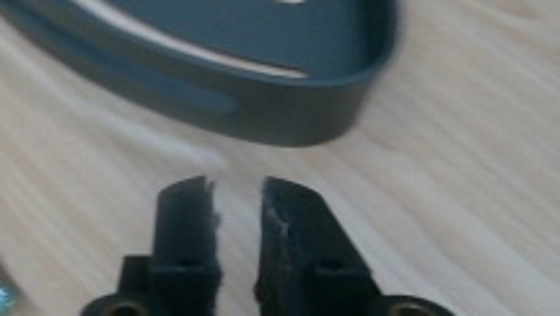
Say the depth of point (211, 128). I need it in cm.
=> 21.2cm
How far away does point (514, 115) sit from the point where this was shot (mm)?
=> 240mm
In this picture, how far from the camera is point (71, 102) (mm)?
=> 210mm
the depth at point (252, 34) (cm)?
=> 23.6cm
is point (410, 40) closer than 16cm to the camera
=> no
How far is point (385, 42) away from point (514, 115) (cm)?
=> 7.3cm
